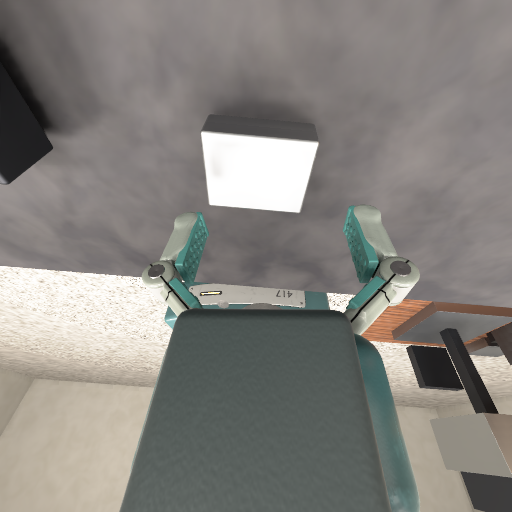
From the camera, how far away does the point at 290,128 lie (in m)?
0.126

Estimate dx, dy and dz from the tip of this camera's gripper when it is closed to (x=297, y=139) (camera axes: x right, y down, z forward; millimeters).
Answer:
(12, -41, 0)

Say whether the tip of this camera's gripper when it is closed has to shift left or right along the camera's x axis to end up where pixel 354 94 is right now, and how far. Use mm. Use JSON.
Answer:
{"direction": "right", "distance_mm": 43}

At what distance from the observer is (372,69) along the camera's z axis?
11.3cm

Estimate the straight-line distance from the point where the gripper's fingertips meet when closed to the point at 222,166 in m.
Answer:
0.044

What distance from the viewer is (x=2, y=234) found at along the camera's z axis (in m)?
0.226

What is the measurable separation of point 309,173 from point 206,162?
58 mm

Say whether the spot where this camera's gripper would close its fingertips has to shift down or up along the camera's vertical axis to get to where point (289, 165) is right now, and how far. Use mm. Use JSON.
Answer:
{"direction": "up", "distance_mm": 31}

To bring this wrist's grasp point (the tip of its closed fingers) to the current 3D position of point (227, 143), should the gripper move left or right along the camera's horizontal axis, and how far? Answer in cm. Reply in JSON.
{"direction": "left", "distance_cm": 2.4}

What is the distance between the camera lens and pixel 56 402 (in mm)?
5657

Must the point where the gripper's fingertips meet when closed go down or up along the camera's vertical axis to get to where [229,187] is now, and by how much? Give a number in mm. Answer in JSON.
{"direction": "up", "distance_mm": 23}

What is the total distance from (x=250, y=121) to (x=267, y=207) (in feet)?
0.163

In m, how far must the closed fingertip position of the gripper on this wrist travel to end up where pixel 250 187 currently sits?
0.034

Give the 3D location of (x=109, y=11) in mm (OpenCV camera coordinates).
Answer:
(-65, -108, 103)

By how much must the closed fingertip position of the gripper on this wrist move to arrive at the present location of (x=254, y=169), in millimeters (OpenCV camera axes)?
(-10, -30, 13)

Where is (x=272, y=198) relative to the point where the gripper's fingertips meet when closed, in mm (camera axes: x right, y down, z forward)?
(2, -17, 28)

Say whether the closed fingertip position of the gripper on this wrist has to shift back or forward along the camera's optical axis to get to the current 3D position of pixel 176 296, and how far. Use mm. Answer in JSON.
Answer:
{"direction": "back", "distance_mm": 33}

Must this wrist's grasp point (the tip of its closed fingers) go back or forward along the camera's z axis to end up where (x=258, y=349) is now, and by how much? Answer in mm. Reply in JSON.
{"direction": "back", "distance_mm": 82}

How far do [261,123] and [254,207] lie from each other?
0.158 ft

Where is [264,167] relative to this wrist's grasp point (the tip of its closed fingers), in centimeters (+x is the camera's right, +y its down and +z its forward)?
(-0.4, -3.1, 1.2)
